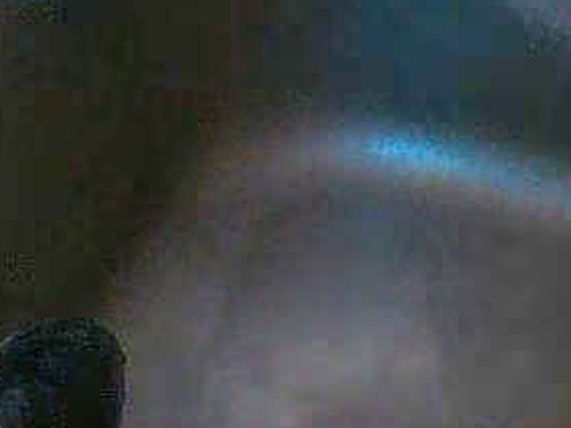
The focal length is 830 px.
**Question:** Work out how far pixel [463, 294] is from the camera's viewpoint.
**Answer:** About 29.3 cm.

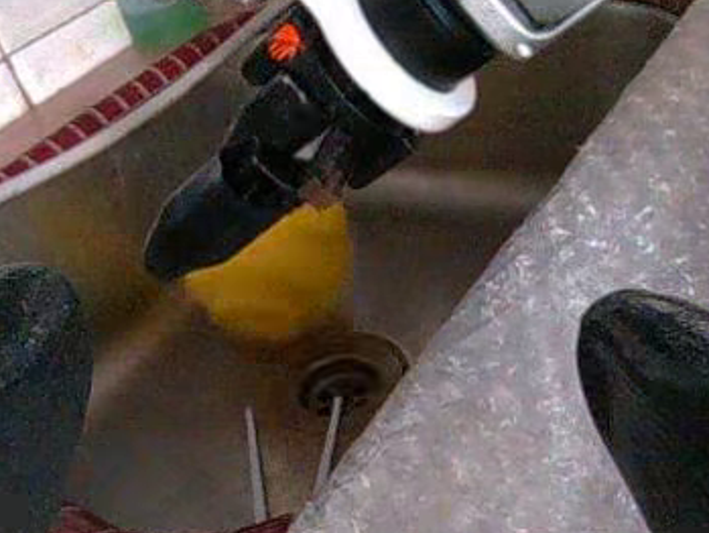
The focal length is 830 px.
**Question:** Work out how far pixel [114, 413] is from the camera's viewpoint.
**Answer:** About 47.5 cm.

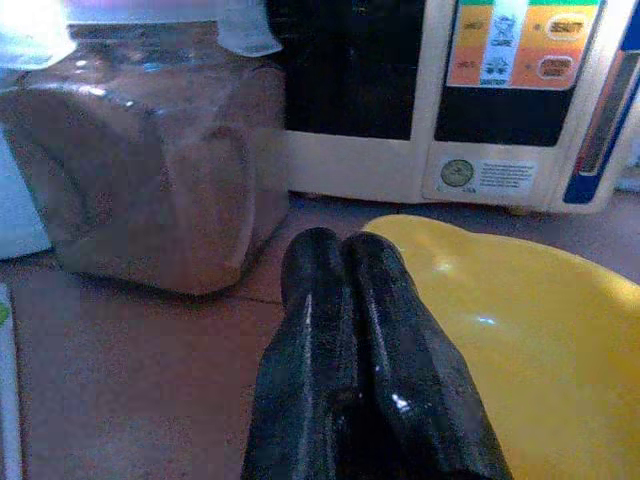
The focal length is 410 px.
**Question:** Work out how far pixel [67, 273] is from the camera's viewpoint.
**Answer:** About 23.1 cm.

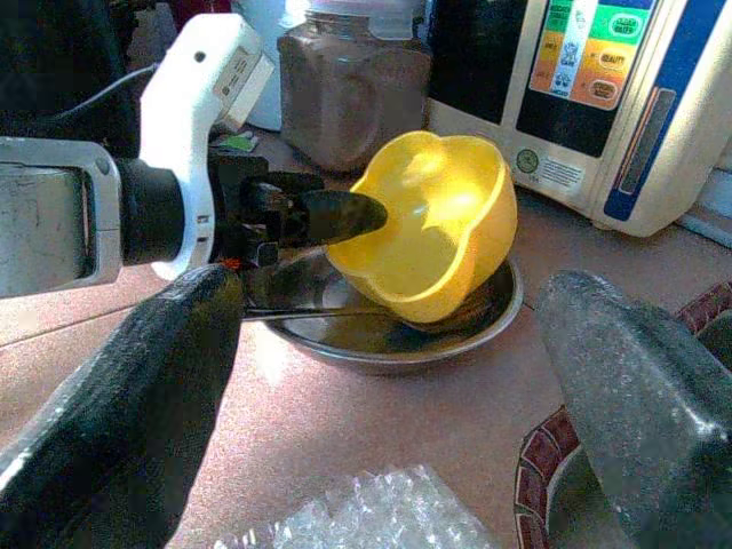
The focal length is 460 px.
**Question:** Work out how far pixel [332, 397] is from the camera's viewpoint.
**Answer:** About 22.0 cm.

